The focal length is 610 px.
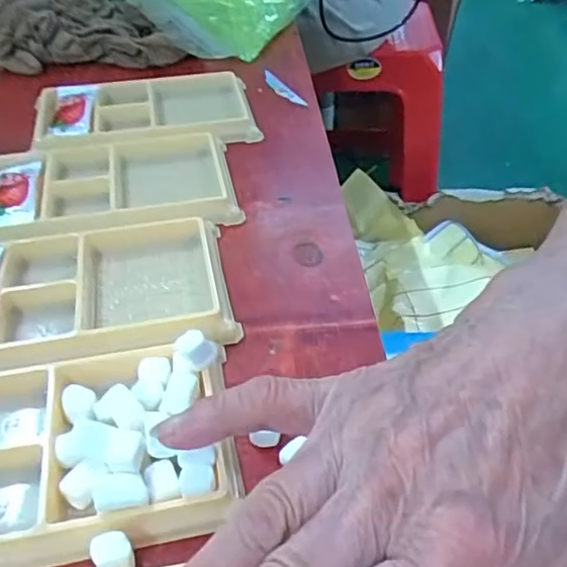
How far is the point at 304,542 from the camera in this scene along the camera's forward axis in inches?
6.32

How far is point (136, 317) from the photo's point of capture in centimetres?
27.1

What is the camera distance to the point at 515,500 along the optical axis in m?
0.15

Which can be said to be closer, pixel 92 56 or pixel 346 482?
pixel 346 482

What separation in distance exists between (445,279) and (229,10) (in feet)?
1.96

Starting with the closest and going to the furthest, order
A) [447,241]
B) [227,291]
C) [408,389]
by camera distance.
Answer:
[408,389]
[227,291]
[447,241]

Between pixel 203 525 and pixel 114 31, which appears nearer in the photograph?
pixel 203 525

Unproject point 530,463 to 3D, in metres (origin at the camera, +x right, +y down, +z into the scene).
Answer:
(0.064, 0.047, 0.160)

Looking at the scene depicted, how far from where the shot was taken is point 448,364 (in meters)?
0.18

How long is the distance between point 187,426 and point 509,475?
0.09 meters

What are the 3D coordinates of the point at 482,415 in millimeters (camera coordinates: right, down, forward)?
(54, 36, 167)

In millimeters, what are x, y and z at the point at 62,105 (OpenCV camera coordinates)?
(-138, -111, 382)

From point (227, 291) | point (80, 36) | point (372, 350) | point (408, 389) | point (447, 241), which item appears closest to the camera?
point (408, 389)

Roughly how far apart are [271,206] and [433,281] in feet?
2.12

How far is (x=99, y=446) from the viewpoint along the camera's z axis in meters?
0.21

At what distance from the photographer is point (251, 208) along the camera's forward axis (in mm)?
328

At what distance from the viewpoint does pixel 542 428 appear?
0.537ft

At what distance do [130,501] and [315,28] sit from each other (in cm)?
81.2

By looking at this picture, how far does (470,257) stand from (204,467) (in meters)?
0.88

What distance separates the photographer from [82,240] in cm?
29.0

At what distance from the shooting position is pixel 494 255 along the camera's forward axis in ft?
3.38

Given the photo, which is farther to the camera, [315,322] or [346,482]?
[315,322]

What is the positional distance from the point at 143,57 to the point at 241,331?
266mm
